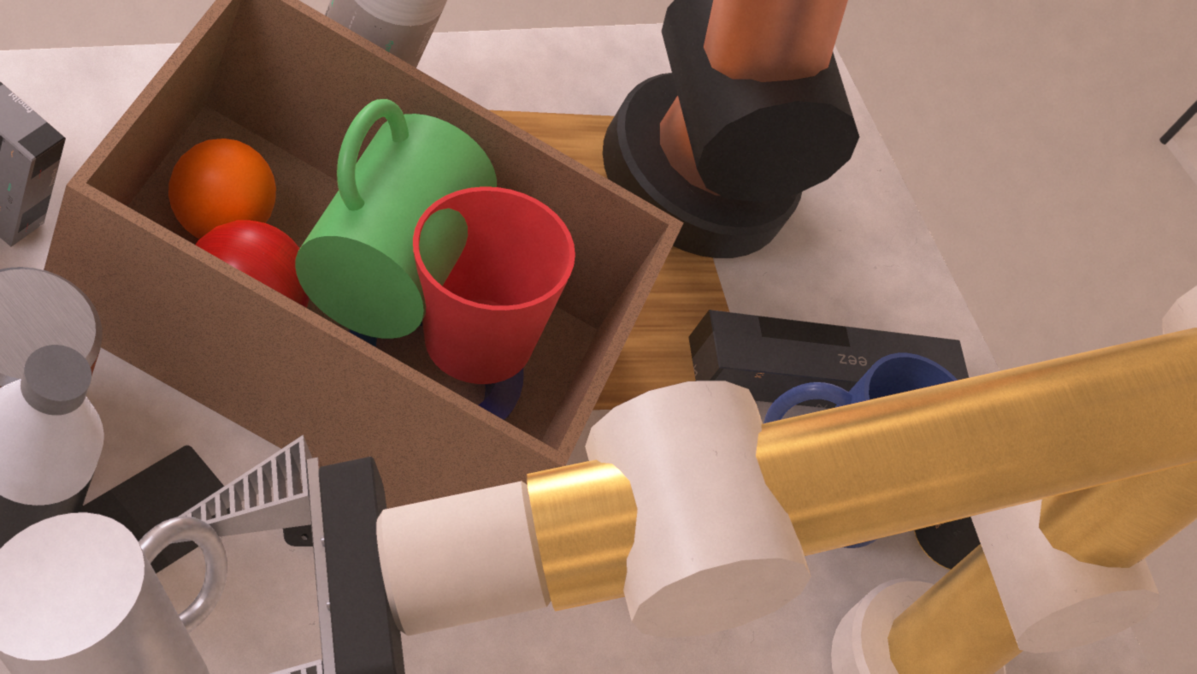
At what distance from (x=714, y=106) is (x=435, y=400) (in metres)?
0.305

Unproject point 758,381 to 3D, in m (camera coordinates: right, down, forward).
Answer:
(0.103, 0.029, 1.261)

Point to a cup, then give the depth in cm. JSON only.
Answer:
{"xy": [494, 272], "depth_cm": 115.7}

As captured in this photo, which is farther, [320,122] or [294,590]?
[320,122]

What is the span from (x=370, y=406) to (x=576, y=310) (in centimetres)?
22.0

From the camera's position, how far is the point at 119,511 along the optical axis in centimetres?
107.3

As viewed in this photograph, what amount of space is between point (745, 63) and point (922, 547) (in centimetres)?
32.8

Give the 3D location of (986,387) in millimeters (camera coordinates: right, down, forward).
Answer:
(175, 23, 888)

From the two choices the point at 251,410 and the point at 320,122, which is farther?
the point at 320,122

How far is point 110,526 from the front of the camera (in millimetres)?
843

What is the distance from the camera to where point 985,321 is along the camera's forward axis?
8.257 ft

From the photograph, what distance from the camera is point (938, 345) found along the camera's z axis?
132.1 cm

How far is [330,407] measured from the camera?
108.6 centimetres

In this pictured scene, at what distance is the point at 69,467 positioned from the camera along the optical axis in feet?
3.043

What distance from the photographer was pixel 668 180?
1311 millimetres

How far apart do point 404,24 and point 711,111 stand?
0.202 m

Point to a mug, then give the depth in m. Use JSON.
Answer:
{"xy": [384, 218], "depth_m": 1.086}

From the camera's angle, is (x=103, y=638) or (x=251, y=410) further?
(x=251, y=410)

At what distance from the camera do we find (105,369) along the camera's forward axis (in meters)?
1.118
